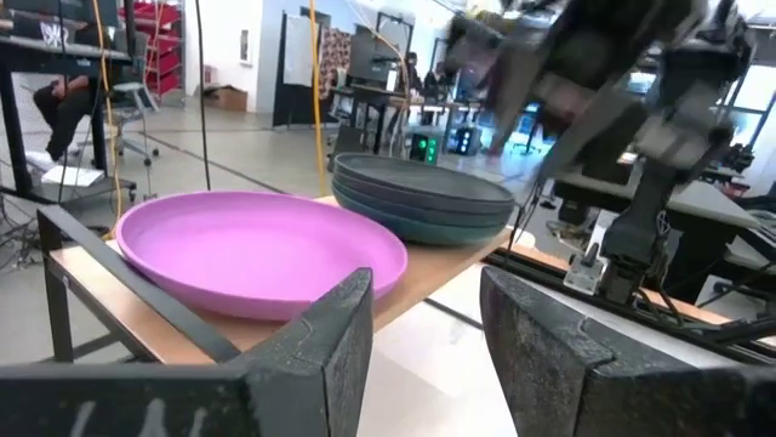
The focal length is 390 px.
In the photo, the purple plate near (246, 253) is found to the left of the gripper.
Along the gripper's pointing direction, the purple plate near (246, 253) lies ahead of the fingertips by 18.9 centimetres.
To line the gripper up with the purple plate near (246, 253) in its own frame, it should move 12.6 centimetres to the left and 7.4 centimetres down.
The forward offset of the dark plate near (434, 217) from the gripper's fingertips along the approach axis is 22.9 centimetres.
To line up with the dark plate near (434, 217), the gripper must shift right.
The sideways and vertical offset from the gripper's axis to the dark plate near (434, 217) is 2.7 centimetres to the right and 5.9 centimetres down.
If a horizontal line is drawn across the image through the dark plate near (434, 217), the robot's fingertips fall below it.
